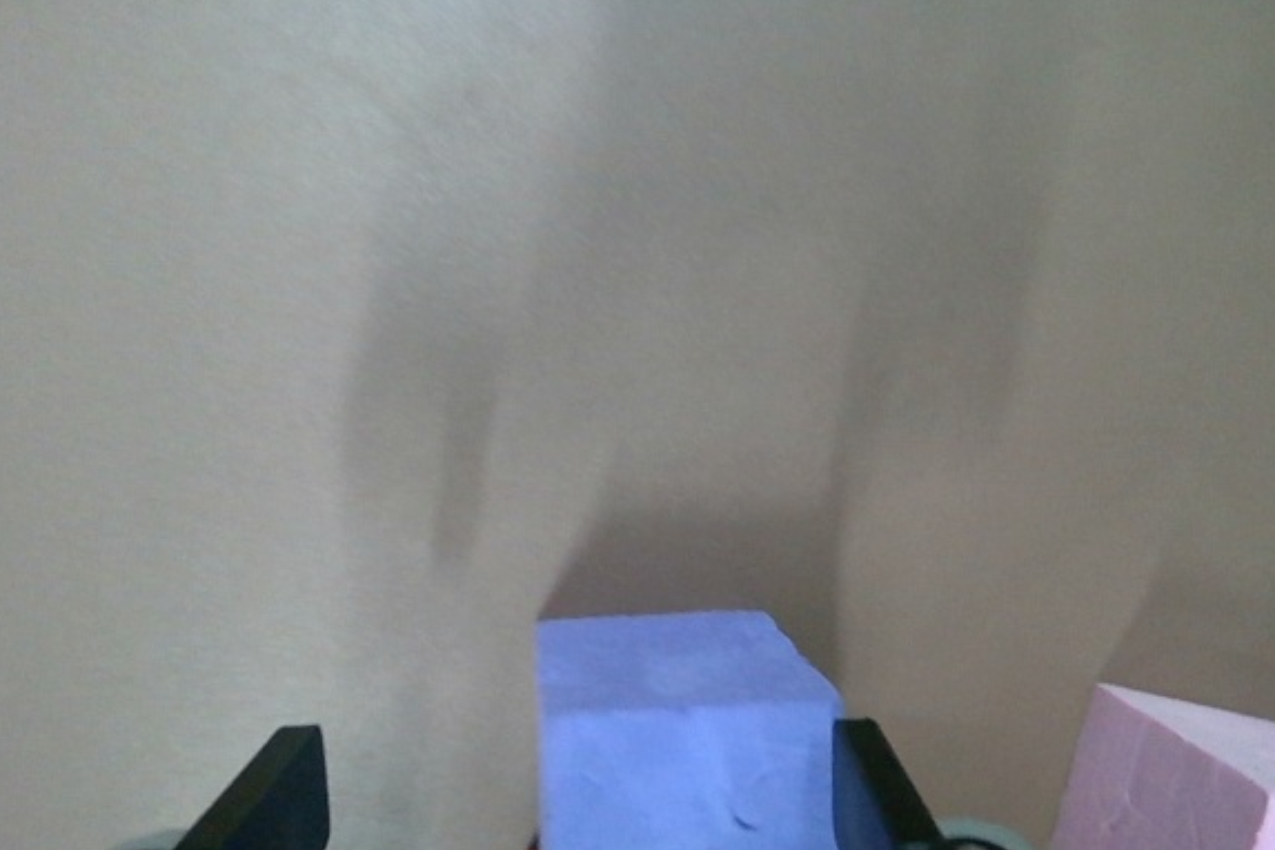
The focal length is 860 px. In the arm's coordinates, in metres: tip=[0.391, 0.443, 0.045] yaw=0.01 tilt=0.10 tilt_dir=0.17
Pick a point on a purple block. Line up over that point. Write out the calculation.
Purple block: pixel (688, 831)
Spot straight below the gripper: (580, 730)
Gap right in the image: about 0.017 m
Gap up in the image: about -0.010 m
Image right, in the arm's axes = (cos(yaw), sin(yaw)) = (cos(0.01), sin(0.01)) = (1.000, 0.010)
Image up, in the arm's axes = (-sin(yaw), cos(yaw)) = (-0.010, 1.000)
Move = gap right * image right + gap up * image up = 0.017 * (1.000, 0.010) + (-0.010) * (-0.010, 1.000) = (0.017, -0.010) m
Target = tip + move = (0.391, 0.443) + (0.017, -0.010) = (0.408, 0.433) m
Distance to move = sqrt(0.017^2 + (-0.010)^2) = 0.01972 m
Lined up before moving (within 0.02 m)? 0.01972 < 0.02, so yes
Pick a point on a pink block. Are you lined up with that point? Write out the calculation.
Pink block: pixel (1227, 797)
Spot straight below the gripper: (580, 730)
Gap right in the image: about 0.143 m
Gap up in the image: about -0.027 m
Image right, in the arm's axes = (cos(yaw), sin(yaw)) = (cos(0.01), sin(0.01)) = (1.000, 0.010)
Image up, in the arm's axes = (-sin(yaw), cos(yaw)) = (-0.010, 1.000)
Move = gap right * image right + gap up * image up = 0.143 * (1.000, 0.010) + (-0.027) * (-0.010, 1.000) = (0.143, -0.026) m
Target = tip + move = (0.391, 0.443) + (0.143, -0.026) = (0.534, 0.417) m
Distance to move = sqrt(0.143^2 + (-0.026)^2) = 0.145 m
Lined up (within 0.02 m)? 0.145 >= 0.02, so no
